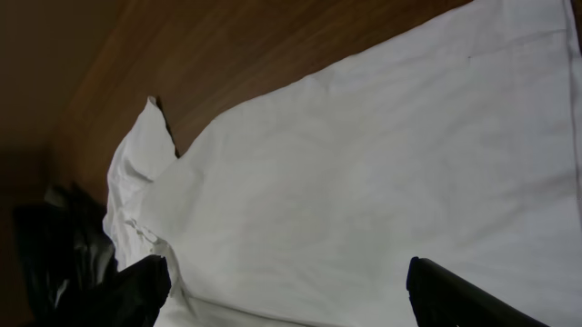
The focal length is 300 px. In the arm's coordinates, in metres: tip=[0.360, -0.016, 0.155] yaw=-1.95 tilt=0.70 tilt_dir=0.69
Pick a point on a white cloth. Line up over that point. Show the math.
White cloth: pixel (398, 160)
Spot straight below the gripper: (416, 189)
Offset right in the picture: about -0.014 m
Offset up in the picture: about 0.021 m
Picture right, in the arm's axes = (cos(yaw), sin(yaw)) = (cos(-1.95), sin(-1.95)) = (-0.370, -0.929)
Picture up, in the arm's axes = (-sin(yaw), cos(yaw)) = (0.929, -0.370)
Move = offset right * picture right + offset up * picture up = -0.014 * (-0.370, -0.929) + 0.021 * (0.929, -0.370) = (0.025, 0.005) m
Target = tip + move = (0.360, -0.016) + (0.025, 0.005) = (0.385, -0.011) m
Length of the move = sqrt(0.025^2 + 0.005^2) = 0.025 m
Lined up already (within 0.02 m)? 0.025 >= 0.02, so no
